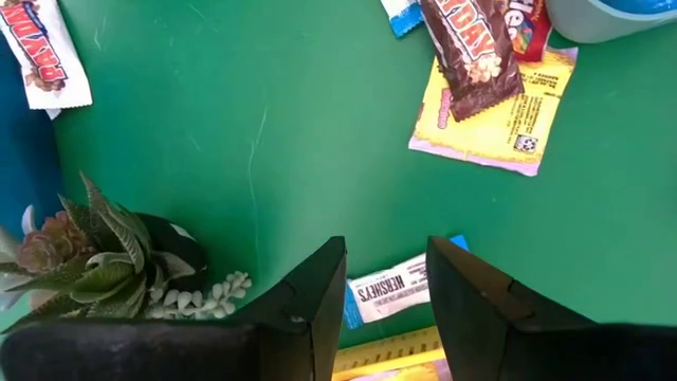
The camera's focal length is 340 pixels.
Tell me if the spot at pixel 44,103 is beyond 500 millimeters from the camera. Return a boolean. -> False
camera to the brown candy seen at 472,53 longer than camera to the blue-and-white candy seen at 386,291? Return a boolean. -> False
Checking: how far is the yellow candy seen at 497,116 from my camera right now, in mm? -> 208
Find the depth of the spot at pixel 585,94. Give it in mm. -> 203
